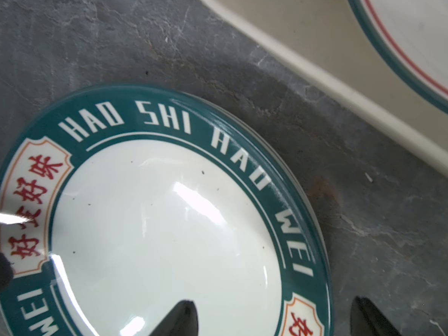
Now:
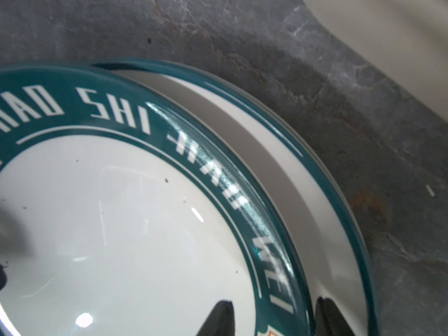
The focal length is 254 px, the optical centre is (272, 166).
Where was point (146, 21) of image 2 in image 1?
[144, 58]
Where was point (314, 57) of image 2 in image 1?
[274, 80]
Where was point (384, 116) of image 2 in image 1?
[329, 122]
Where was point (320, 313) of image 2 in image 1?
on the gripper
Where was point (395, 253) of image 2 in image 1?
[348, 230]
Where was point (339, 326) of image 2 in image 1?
on the gripper
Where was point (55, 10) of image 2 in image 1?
[70, 52]
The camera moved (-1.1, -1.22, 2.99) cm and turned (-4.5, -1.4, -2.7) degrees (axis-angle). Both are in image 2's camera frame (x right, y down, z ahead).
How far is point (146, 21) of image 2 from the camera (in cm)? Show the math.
Same point in image 1: (144, 58)
Lens distortion: small, but non-square pixels can throw off triangulation
Estimated depth ≈ 11.9 cm
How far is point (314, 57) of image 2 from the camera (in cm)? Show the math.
Same point in image 1: (274, 80)
Lens distortion: small, but non-square pixels can throw off triangulation
Estimated depth ≈ 10.6 cm
